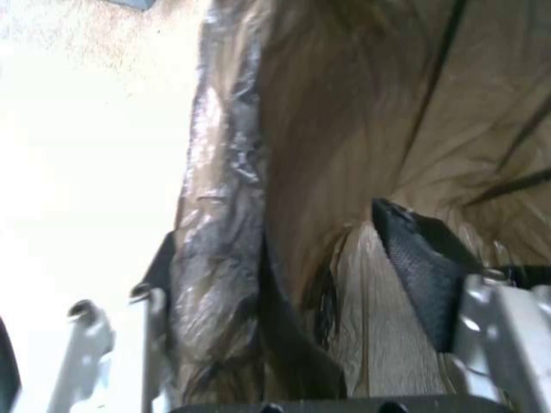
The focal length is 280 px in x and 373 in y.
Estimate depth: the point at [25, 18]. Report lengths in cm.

50.2 cm

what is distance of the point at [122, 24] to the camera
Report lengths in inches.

18.6 in

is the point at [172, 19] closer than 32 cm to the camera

no

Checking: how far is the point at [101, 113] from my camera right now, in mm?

413 mm

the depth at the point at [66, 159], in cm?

39.4 cm

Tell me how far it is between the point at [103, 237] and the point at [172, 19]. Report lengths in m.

0.290 m

